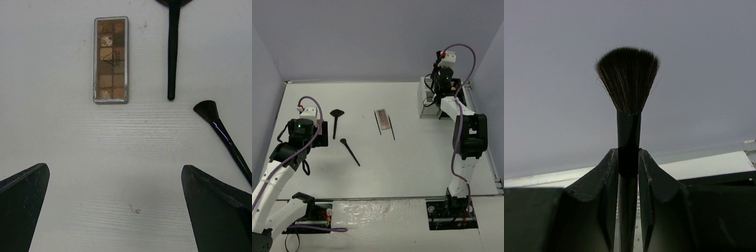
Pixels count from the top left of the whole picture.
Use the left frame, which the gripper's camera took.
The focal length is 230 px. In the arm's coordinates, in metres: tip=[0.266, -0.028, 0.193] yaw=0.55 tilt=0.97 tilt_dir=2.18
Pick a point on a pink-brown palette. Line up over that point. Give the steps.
Pink-brown palette: pixel (111, 59)
Where the gripper would land: (131, 165)
Error right in the image: about -0.031 m
Error up in the image: about 0.155 m
Image right, in the arm's axes = (cos(yaw), sin(yaw)) = (cos(0.55), sin(0.55)) = (0.853, 0.523)
Image up, in the arm's axes = (-sin(yaw), cos(yaw)) = (-0.523, 0.853)
Move = error right * image right + error up * image up = -0.031 * (0.853, 0.523) + 0.155 * (-0.523, 0.853) = (-0.108, 0.116) m
Target = tip + move = (0.266, -0.028) + (-0.108, 0.116) = (0.158, 0.088) m
Distance to move = sqrt((-0.108)^2 + 0.116^2) = 0.158 m
Lined up before moving (within 0.02 m)? 0.158 >= 0.02, so no
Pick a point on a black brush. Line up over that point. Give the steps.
Black brush: pixel (173, 51)
Where the gripper would land: (131, 165)
Error right in the image: about 0.060 m
Error up in the image: about 0.161 m
Image right, in the arm's axes = (cos(yaw), sin(yaw)) = (cos(0.55), sin(0.55)) = (0.853, 0.523)
Image up, in the arm's axes = (-sin(yaw), cos(yaw)) = (-0.523, 0.853)
Move = error right * image right + error up * image up = 0.060 * (0.853, 0.523) + 0.161 * (-0.523, 0.853) = (-0.033, 0.169) m
Target = tip + move = (0.266, -0.028) + (-0.033, 0.169) = (0.233, 0.141) m
Distance to move = sqrt((-0.033)^2 + 0.169^2) = 0.172 m
Lined up before moving (within 0.02 m)? 0.172 >= 0.02, so no
